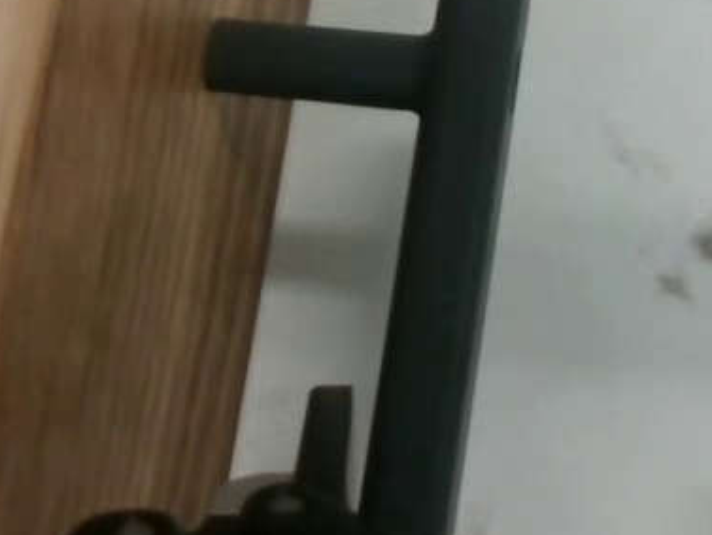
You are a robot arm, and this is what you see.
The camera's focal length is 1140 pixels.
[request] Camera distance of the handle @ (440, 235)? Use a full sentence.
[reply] Along the camera's viewing axis, the handle @ (440, 235) is 18 cm out.
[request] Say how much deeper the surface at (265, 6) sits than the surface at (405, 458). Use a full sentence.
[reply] The depth gap between the surface at (405, 458) and the farther surface at (265, 6) is 7 cm.
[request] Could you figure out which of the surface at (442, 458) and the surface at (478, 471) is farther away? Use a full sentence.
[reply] Of the two, the surface at (442, 458) and the surface at (478, 471), the farther is the surface at (478, 471).
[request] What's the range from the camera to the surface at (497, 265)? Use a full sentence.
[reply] The estimated depth of the surface at (497, 265) from the camera is 26 cm.
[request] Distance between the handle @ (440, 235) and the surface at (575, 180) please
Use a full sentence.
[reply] Measured in 3D, the distance from the handle @ (440, 235) to the surface at (575, 180) is 9 cm.
